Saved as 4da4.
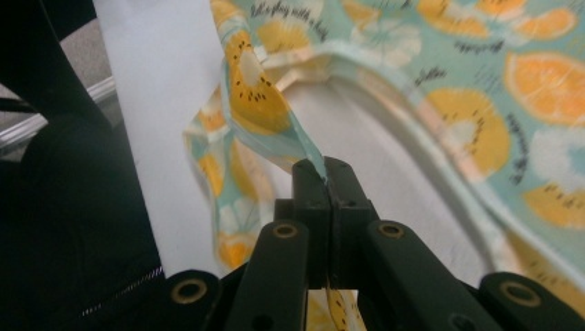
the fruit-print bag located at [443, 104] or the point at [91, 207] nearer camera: The fruit-print bag located at [443, 104].
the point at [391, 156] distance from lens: 6 inches.
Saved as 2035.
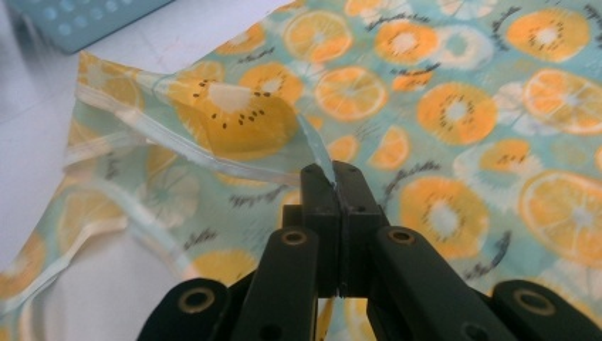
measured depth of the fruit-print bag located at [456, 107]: 8 inches.
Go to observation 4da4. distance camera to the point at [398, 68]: 6 inches.
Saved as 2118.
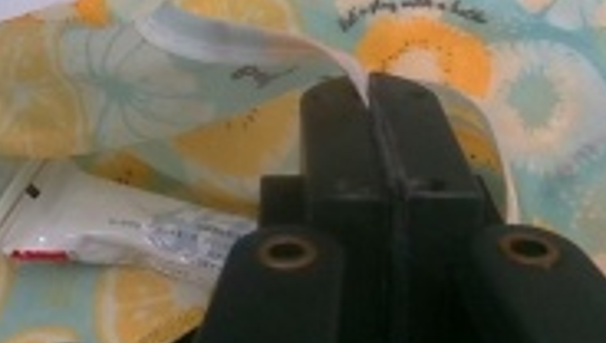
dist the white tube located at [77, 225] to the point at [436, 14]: 5 inches.
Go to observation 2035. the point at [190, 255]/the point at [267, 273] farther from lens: The point at [190, 255].
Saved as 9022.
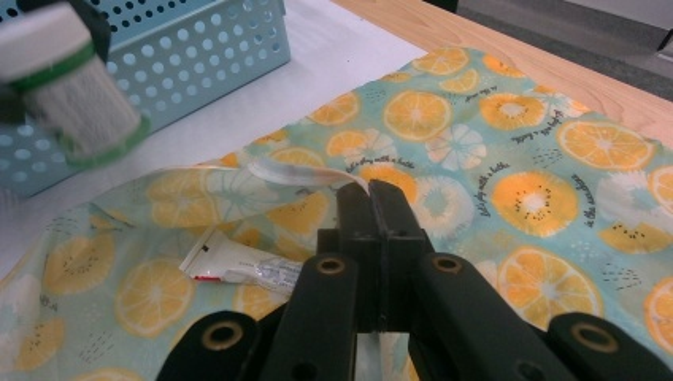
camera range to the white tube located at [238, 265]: 8 inches.
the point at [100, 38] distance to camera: 5 inches.
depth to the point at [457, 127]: 10 inches.
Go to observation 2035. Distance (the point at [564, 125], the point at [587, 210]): 2 inches.
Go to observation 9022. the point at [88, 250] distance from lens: 10 inches.
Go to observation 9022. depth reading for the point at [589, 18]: 52 inches.
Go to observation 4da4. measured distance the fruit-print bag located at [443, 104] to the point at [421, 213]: 2 inches.
